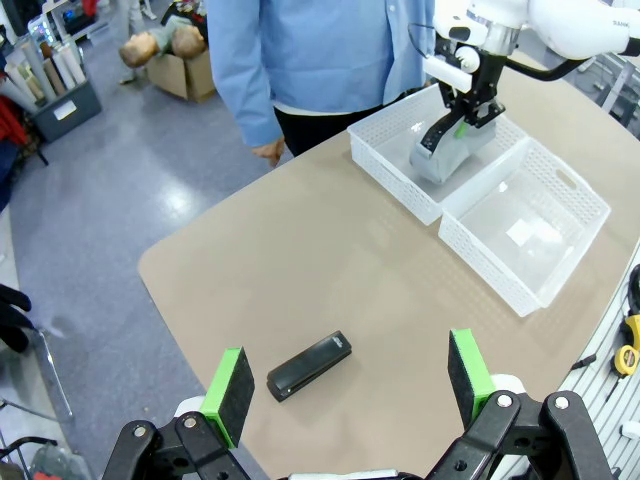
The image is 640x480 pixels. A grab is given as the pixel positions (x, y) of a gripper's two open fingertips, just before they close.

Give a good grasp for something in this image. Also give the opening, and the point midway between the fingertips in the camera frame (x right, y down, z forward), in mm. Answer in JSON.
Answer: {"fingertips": [[296, 348], [324, 384]], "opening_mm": 60, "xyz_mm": [-15, 156, 454]}

